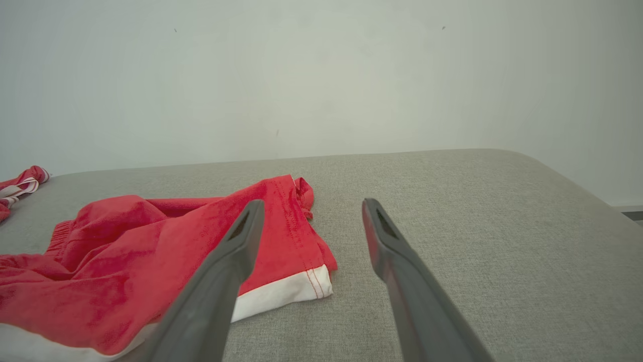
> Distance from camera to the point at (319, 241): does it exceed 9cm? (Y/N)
Y.
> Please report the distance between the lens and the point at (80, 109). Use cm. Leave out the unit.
61.8
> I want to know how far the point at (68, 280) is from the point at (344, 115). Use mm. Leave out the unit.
558
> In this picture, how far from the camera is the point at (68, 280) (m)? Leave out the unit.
0.177
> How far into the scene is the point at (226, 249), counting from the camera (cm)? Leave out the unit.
8.2
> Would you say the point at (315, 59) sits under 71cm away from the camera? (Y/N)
Y.
